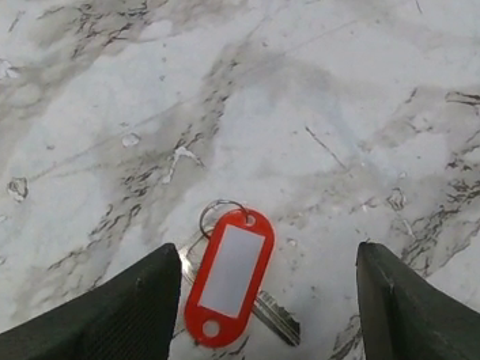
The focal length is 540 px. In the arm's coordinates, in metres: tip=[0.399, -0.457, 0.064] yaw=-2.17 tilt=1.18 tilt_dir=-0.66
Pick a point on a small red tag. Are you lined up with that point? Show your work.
Small red tag: pixel (218, 310)
Where the gripper would land if lowered vertically: (255, 276)
Error right in the image ~ -0.012 m
Error up in the image ~ -0.012 m
Image right, in the arm's axes = (cos(yaw), sin(yaw)) = (cos(-2.17), sin(-2.17)) = (-0.564, -0.826)
Image up, in the arm's axes = (-sin(yaw), cos(yaw)) = (0.826, -0.564)
Move = error right * image right + error up * image up = -0.012 * (-0.564, -0.826) + (-0.012) * (0.826, -0.564) = (-0.003, 0.017) m
Goal = tip + move = (0.399, -0.457) + (-0.003, 0.017) = (0.396, -0.440) m
Distance to move = sqrt((-0.003)**2 + 0.017**2) = 0.017 m
Lined up (within 0.02 m)? 0.017 < 0.02, so yes
